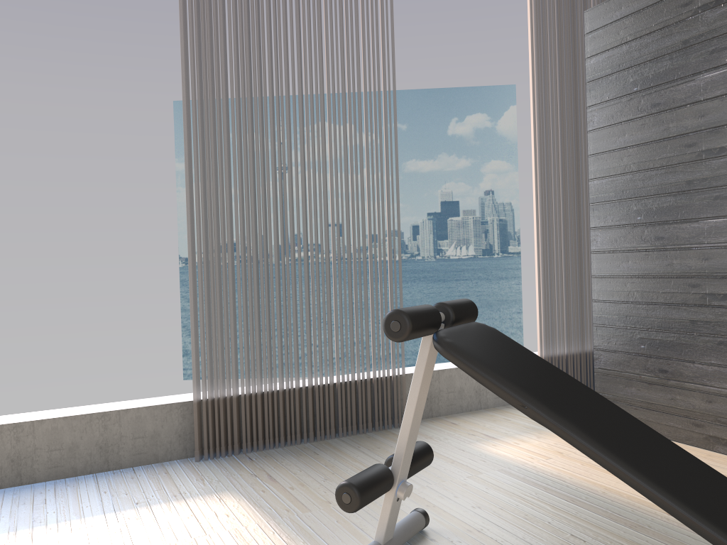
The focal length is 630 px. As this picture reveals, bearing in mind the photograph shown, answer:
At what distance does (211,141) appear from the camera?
2861mm

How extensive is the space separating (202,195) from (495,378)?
1828 mm

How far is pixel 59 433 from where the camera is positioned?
265cm

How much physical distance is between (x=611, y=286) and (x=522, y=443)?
0.93 metres

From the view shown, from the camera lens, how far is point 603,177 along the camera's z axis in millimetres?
3210

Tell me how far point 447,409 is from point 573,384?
77.8 inches

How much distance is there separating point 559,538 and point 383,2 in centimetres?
263

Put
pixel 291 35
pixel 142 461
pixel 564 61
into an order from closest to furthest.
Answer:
pixel 142 461 → pixel 291 35 → pixel 564 61

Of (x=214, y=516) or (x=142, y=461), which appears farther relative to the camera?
(x=142, y=461)

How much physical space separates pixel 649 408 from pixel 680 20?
1783mm

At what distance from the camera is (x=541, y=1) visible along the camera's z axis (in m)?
3.77

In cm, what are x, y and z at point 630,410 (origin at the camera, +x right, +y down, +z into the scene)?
(132, 68, 311)

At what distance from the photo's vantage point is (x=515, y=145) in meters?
32.1

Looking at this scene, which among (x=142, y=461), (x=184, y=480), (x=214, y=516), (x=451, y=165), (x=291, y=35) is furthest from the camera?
(x=451, y=165)

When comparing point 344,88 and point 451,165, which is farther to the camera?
point 451,165

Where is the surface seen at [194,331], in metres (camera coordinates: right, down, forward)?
(-0.76, 0.26, 2.83)

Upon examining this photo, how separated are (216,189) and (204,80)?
493 millimetres

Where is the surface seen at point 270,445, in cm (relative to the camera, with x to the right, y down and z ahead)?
(-44, 82, 298)

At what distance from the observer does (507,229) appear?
32185mm

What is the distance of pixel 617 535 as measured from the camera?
6.37ft

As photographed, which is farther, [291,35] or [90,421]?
[291,35]

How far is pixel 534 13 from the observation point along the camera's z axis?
375cm

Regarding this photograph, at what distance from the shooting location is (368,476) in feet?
5.52
